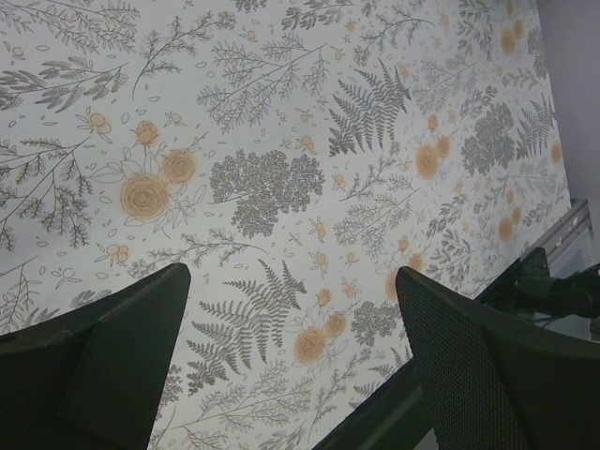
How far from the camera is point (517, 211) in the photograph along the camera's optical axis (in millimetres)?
623

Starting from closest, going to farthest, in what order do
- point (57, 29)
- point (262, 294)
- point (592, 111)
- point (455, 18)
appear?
point (57, 29)
point (262, 294)
point (455, 18)
point (592, 111)

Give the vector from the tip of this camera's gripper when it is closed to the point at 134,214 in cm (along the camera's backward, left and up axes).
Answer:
(-16.5, 13.4, 3.0)

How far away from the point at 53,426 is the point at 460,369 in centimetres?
9.0

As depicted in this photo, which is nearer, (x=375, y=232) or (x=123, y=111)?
(x=123, y=111)

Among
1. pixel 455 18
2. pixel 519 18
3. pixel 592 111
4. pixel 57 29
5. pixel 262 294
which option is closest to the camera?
pixel 57 29

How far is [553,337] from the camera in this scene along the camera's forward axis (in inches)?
3.01

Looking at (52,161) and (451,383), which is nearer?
(451,383)

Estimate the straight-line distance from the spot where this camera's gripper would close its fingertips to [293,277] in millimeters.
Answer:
253

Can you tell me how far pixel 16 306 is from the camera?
0.28 meters

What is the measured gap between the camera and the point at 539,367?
0.06m

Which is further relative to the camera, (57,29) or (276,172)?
(276,172)

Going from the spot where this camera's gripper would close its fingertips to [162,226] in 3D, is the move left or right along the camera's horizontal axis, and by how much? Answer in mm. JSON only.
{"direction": "left", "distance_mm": 114}

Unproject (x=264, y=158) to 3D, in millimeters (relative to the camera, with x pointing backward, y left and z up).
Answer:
(-375, 28, 71)

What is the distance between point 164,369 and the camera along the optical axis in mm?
125

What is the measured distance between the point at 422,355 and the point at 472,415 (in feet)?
0.11

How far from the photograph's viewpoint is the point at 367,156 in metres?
0.45

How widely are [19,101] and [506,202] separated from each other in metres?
0.65

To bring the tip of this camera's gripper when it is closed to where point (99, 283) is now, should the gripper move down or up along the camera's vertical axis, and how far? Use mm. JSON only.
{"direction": "down", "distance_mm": 28}

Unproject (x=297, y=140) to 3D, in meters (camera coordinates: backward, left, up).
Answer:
(-0.394, -0.005, 0.094)

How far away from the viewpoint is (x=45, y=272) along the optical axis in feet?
0.93

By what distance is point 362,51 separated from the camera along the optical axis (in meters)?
0.43

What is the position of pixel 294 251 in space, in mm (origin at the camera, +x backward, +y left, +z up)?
(-399, -2, -25)

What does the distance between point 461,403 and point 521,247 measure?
653 millimetres

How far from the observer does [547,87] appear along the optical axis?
0.66 m

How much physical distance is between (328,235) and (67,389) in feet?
1.18

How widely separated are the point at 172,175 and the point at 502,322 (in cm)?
29.7
